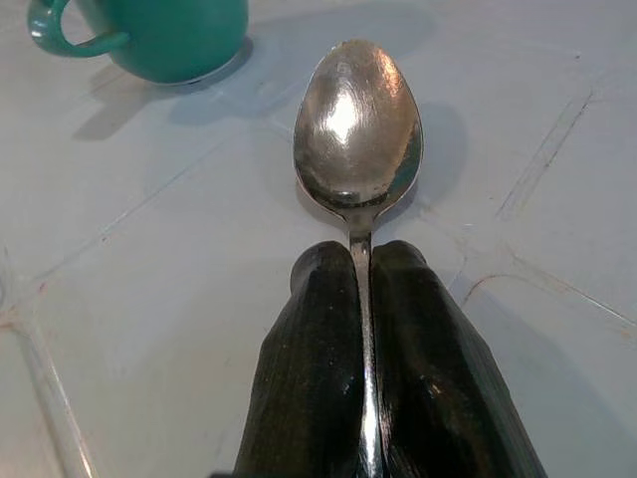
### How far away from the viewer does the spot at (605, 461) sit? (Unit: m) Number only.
0.072

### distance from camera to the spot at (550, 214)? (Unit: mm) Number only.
110

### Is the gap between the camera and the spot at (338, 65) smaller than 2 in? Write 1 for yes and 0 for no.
0

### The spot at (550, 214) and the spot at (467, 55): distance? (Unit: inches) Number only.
3.7

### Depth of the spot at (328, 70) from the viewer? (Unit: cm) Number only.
12.5

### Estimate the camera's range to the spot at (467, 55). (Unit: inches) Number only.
6.8

